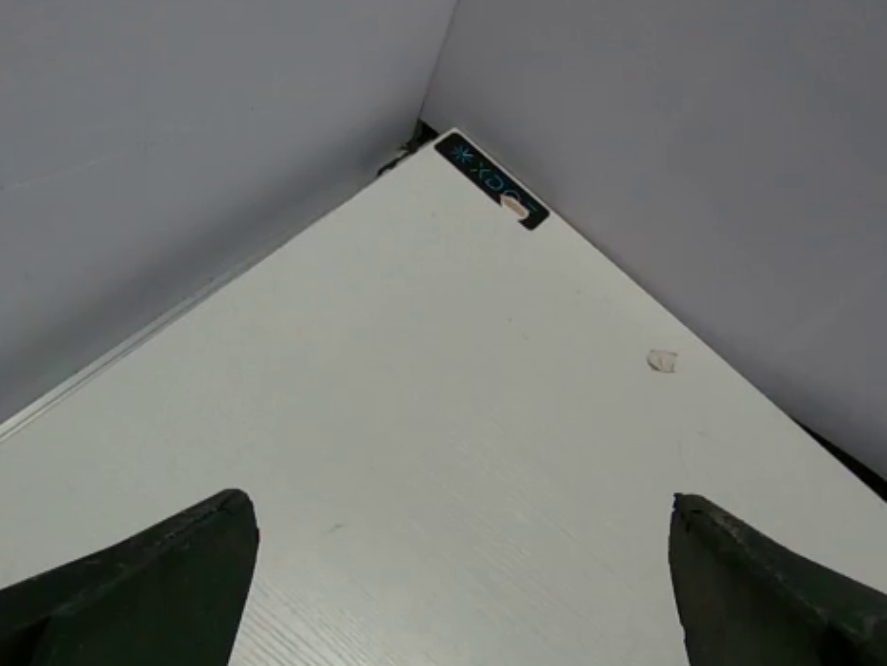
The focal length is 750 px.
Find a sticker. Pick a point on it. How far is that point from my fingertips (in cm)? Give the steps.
Where the fingertips would meet: at (459, 508), depth: about 14.9 cm
Sticker: at (492, 177), depth: about 63.7 cm
Forward = object depth - fingertip depth = 63.7 - 14.9 = 48.8 cm
Right of the fingertips: about 1.0 cm
Down from the fingertips: about -22.7 cm
Straight-line distance = sqrt(forward^2 + right^2 + down^2) = sqrt(48.8^2 + 1.0^2 + (-22.7)^2) = 53.8 cm
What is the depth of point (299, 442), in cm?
47.1
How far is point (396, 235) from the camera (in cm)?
57.2
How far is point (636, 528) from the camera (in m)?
0.534
